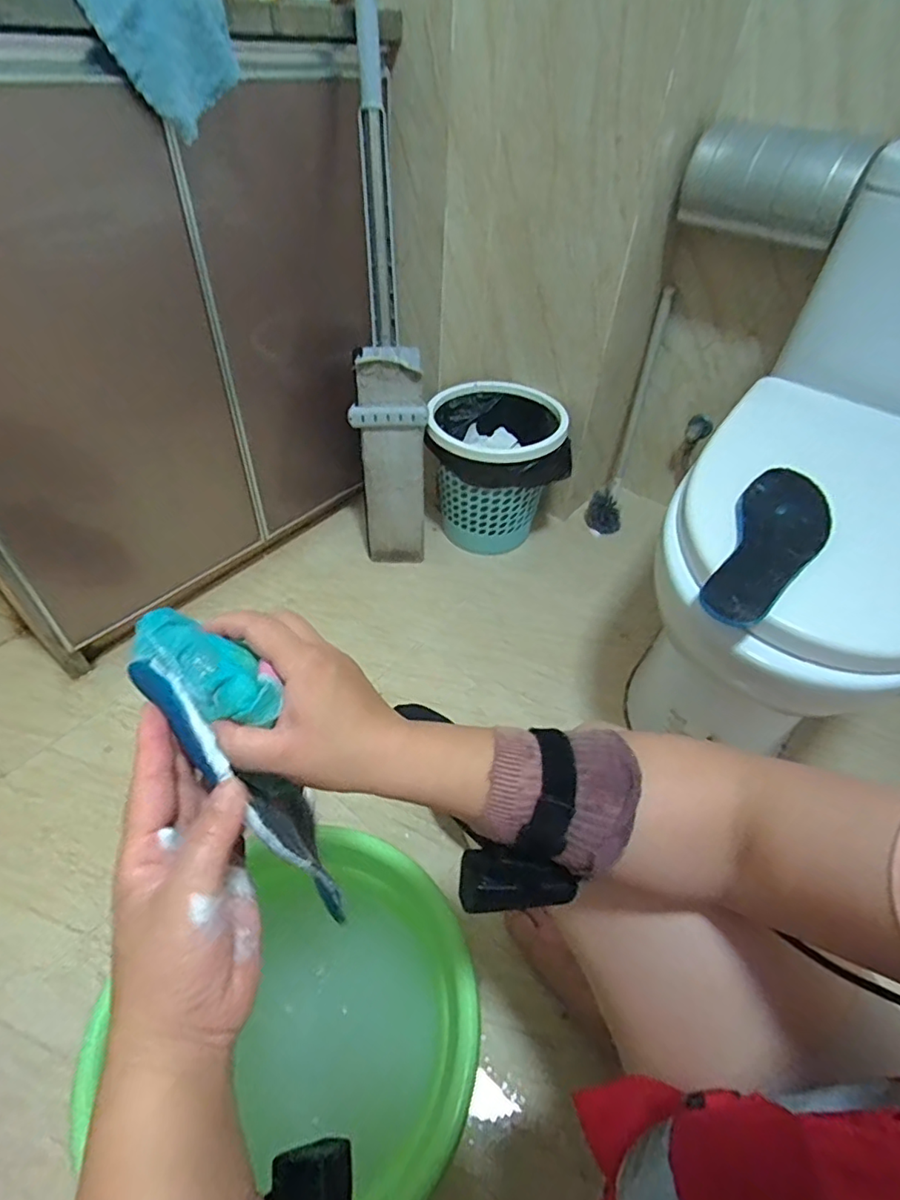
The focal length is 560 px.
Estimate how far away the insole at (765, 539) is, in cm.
60.5
